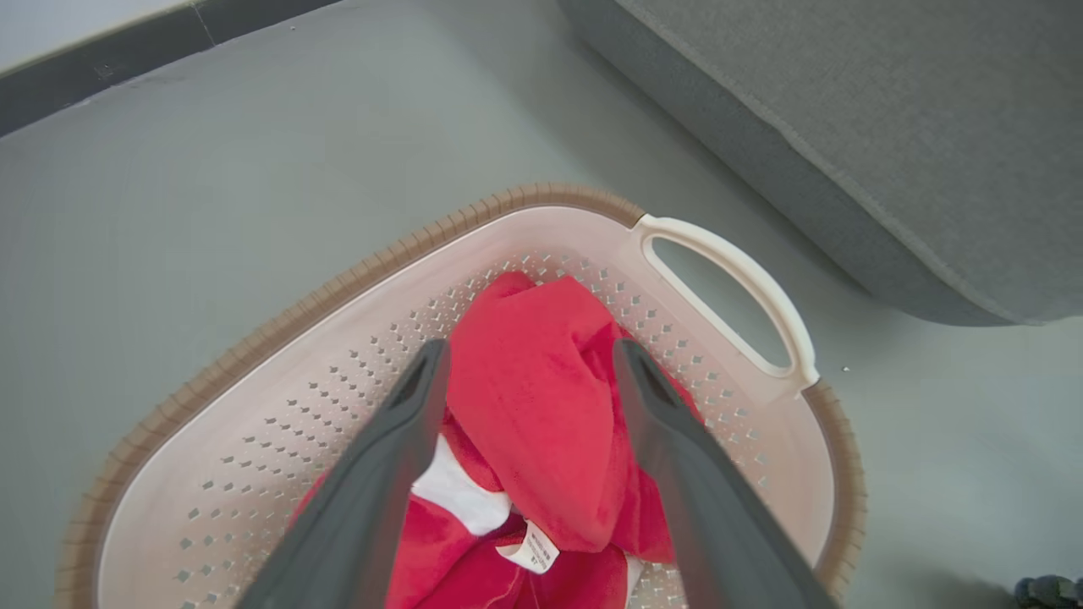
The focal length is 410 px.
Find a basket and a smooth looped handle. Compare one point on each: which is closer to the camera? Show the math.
Basket: at (208, 474), depth ≈ 18.7 cm
Smooth looped handle: at (667, 229), depth ≈ 21.1 cm
Compare the depths: 18.7 < 21.1
Answer: basket
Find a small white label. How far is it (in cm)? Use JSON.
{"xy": [536, 552], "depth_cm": 21.5}
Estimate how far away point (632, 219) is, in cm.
22.0
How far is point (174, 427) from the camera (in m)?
0.16
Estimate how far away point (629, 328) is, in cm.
27.9
